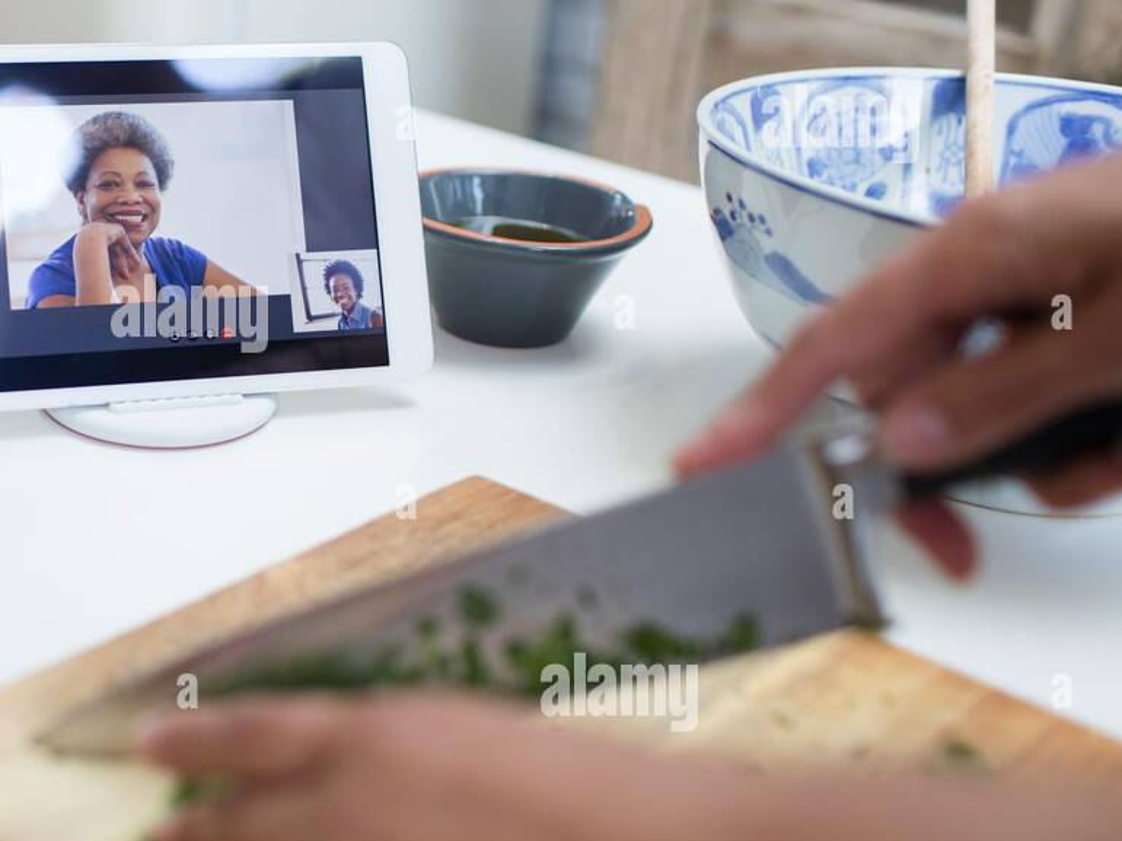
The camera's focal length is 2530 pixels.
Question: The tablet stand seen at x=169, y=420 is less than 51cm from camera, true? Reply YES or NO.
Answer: NO.

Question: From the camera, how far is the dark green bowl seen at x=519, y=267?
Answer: 104.0cm.

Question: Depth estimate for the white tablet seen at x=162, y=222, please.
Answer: 96.9cm.

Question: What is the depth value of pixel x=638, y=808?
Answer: 67.0cm.

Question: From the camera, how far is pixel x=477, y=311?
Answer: 106.7cm.

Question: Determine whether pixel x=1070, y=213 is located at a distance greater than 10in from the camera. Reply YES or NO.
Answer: YES.

